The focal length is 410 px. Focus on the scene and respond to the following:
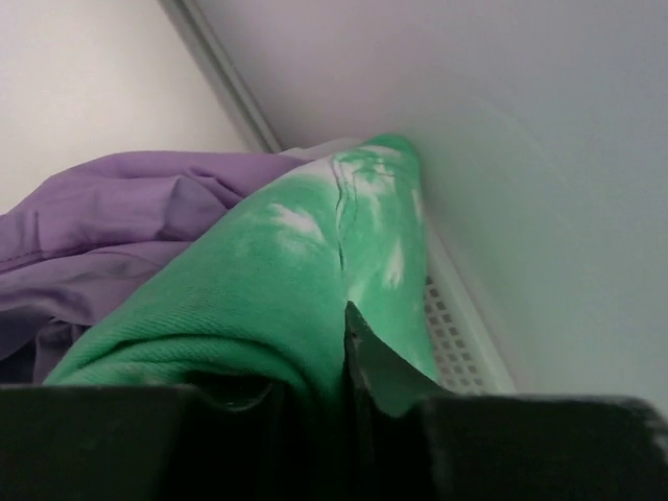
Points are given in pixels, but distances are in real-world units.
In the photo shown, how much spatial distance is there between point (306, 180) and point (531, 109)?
110 millimetres

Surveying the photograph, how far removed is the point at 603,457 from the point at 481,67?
202mm

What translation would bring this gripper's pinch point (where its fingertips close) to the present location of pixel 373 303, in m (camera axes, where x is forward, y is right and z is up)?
(0.027, 0.021, -0.001)

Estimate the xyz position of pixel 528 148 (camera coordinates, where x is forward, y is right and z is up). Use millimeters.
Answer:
(198, 95, 51)

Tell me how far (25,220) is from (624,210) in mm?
240

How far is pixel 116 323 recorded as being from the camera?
0.088 m

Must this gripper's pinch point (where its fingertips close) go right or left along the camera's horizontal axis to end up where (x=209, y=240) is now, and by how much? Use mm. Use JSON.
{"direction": "left", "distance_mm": 33}

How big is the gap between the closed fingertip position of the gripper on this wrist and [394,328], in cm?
6.1

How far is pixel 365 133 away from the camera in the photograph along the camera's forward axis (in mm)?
299

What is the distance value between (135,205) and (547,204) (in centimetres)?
19.0

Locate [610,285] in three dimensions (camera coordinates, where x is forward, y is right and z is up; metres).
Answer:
(0.199, 0.135, -0.015)

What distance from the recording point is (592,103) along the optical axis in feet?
0.537

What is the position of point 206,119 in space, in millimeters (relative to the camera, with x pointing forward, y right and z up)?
(363, -114, 120)

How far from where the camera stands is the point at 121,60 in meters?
0.346

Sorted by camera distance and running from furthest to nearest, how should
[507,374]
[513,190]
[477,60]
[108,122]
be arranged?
[108,122] → [507,374] → [513,190] → [477,60]

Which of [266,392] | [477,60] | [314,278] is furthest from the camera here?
[477,60]

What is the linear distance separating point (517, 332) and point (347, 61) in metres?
0.216

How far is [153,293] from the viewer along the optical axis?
9.7 cm

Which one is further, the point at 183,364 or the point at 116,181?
the point at 116,181

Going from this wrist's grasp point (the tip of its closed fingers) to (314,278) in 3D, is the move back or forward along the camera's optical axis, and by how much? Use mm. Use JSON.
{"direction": "back", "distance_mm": 30}

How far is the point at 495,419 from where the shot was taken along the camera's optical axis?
0.032m

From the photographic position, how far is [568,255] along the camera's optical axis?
0.688 feet

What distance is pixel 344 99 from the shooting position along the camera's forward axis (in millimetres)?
299

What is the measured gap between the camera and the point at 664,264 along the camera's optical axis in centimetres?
17.2

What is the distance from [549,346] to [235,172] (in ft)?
0.702

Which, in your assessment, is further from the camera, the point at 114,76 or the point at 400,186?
the point at 114,76

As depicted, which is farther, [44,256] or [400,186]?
[400,186]
